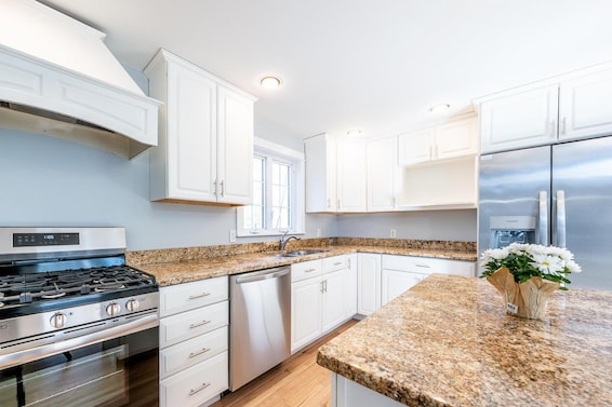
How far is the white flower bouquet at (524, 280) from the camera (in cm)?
83.6
